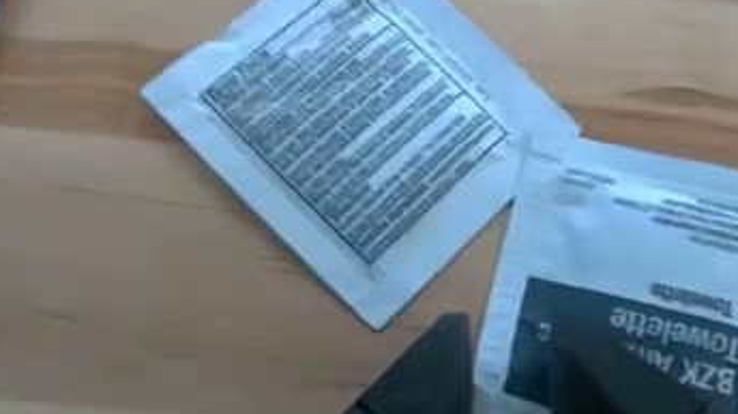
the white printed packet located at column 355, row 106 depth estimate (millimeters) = 112
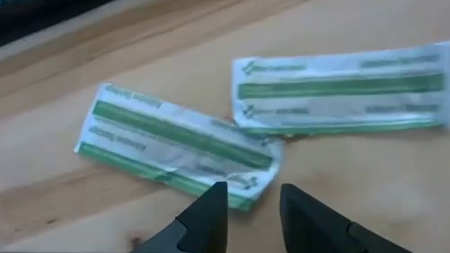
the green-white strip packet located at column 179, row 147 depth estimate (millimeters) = 139
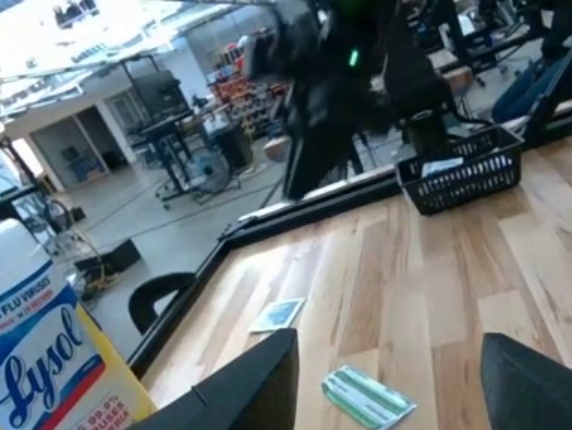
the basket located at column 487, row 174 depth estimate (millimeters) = 632
